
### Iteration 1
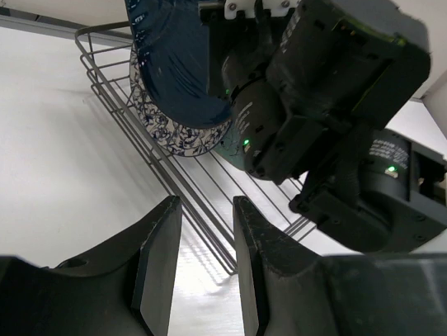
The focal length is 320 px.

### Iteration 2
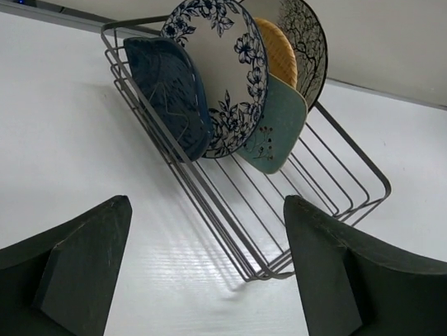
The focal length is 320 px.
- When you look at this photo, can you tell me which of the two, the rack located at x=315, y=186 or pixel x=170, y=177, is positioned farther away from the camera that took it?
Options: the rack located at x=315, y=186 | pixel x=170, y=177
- the rack located at x=315, y=186
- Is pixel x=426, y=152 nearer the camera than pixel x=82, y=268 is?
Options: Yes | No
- No
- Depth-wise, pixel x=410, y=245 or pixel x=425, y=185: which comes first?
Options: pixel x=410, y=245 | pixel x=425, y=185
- pixel x=410, y=245
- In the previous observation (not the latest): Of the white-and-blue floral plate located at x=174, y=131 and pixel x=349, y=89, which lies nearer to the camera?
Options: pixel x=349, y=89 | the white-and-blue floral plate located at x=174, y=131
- pixel x=349, y=89
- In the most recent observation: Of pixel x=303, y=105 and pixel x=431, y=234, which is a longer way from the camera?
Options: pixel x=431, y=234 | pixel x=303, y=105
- pixel x=431, y=234
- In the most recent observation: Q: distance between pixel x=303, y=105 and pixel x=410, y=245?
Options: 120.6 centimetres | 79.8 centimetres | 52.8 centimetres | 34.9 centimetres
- 34.9 centimetres
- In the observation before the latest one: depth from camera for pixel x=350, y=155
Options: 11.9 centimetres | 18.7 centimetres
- 18.7 centimetres
